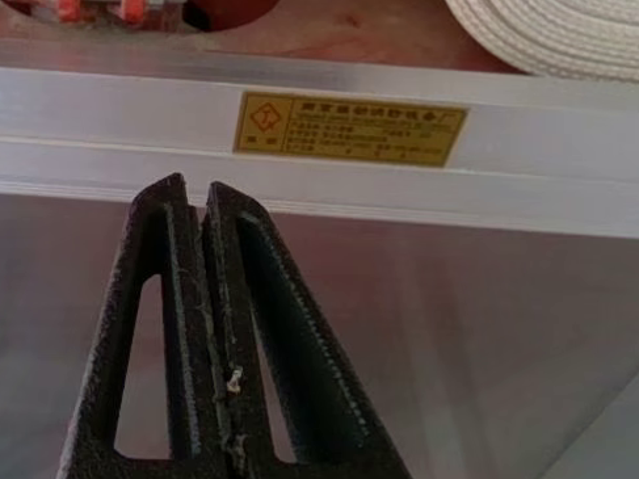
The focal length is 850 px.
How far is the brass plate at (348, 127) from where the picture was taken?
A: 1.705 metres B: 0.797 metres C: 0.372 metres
C
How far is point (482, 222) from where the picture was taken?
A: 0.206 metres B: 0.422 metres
B
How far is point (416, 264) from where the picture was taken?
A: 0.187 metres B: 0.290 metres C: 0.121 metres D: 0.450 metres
D
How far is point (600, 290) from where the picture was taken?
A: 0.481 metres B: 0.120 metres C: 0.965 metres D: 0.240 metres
A
